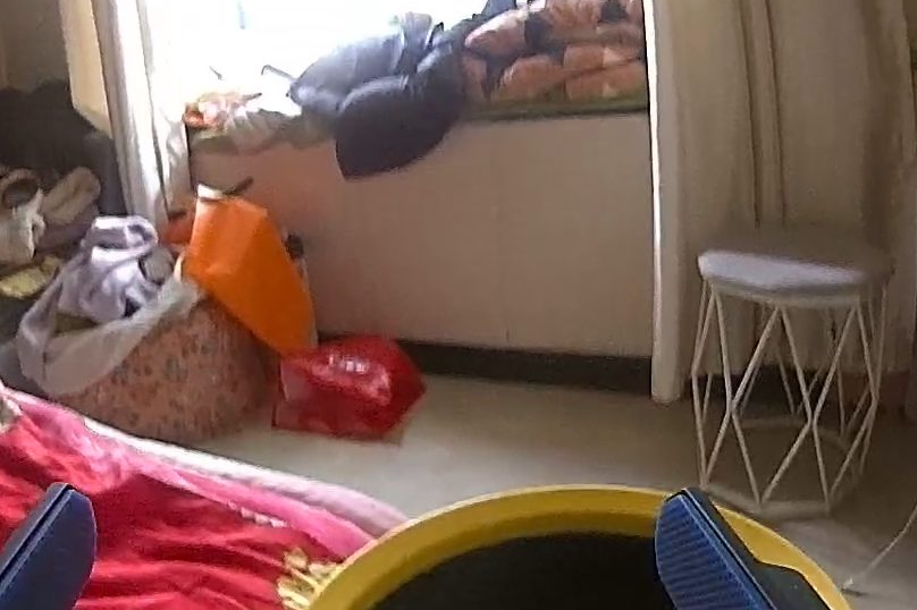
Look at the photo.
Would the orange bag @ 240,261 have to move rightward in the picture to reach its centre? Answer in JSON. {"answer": "yes"}
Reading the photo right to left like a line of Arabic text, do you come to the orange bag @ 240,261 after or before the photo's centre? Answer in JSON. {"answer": "after"}
